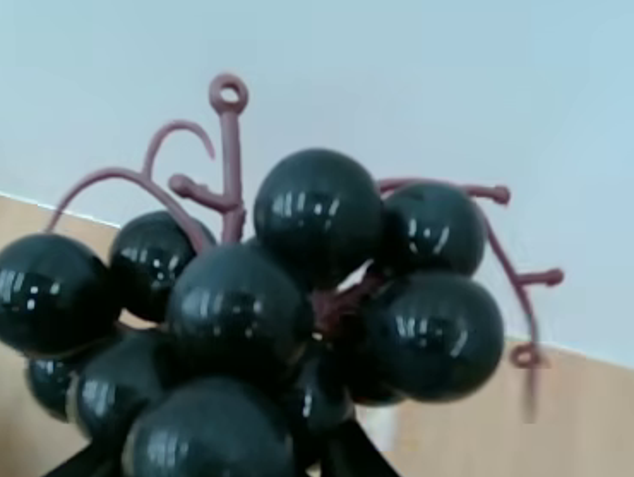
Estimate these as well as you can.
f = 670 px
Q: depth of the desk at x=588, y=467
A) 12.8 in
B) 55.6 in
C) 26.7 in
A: A)
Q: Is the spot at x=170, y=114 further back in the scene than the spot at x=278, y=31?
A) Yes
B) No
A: A)
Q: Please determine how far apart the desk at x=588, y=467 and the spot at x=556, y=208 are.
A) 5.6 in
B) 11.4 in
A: A)
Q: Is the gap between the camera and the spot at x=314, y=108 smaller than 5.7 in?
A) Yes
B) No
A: B)
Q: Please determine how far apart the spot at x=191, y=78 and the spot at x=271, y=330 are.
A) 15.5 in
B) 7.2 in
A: B)
